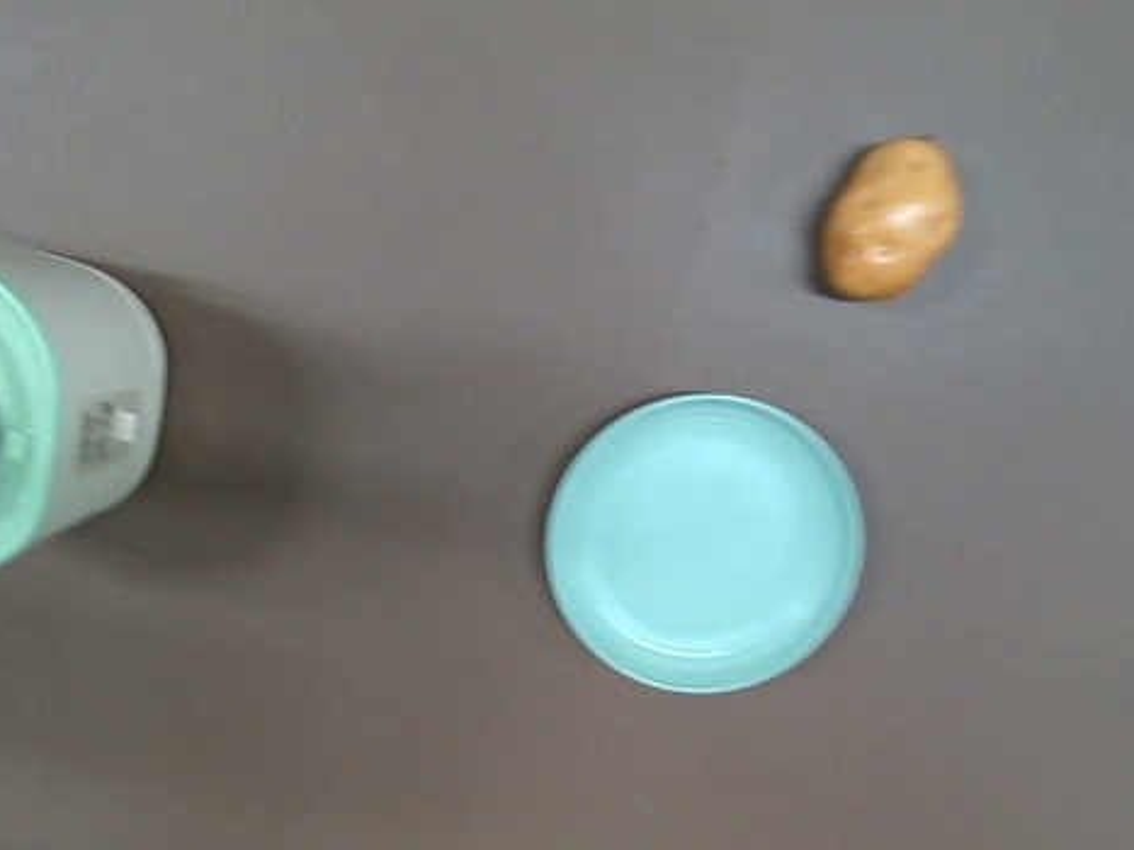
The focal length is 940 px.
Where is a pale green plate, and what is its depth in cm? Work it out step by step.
Pixel: (702, 542)
Edge pixels: (545, 542), (863, 542)
Apparent size = 863 − 545 = 318 px
Real size ≈ 20.3 cm
Distance = focal length × real size / apparent size = 940 × 20.3 / 318 = 60.0 cm
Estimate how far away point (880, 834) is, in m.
0.676
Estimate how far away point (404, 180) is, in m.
0.568
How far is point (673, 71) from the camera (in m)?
0.547
